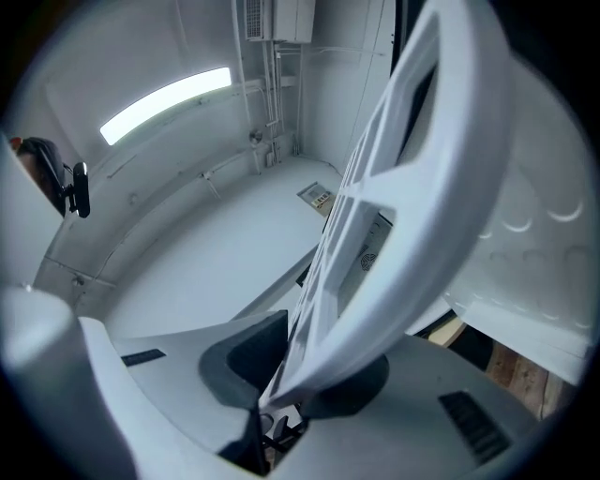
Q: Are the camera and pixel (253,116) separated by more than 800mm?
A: Yes
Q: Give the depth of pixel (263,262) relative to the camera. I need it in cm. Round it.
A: 155cm
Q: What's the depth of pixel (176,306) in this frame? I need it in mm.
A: 1288mm
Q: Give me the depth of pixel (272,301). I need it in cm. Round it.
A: 148cm
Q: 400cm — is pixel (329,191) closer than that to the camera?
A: Yes
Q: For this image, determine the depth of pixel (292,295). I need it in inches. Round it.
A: 60in
